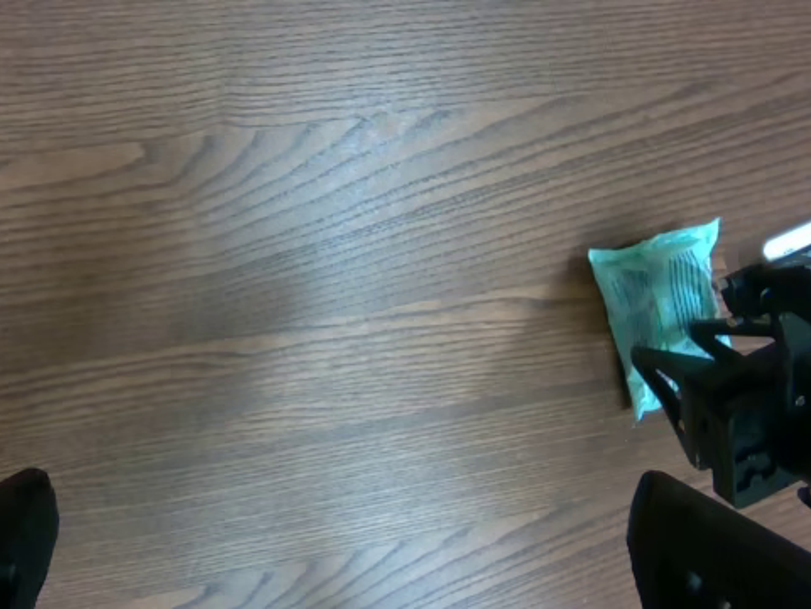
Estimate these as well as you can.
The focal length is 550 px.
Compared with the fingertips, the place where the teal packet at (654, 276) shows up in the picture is higher.
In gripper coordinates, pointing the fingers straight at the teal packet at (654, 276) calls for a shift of 0.204 m right and 0.064 m down.
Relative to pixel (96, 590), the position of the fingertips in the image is higher.
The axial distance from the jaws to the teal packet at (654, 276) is 0.251 m.
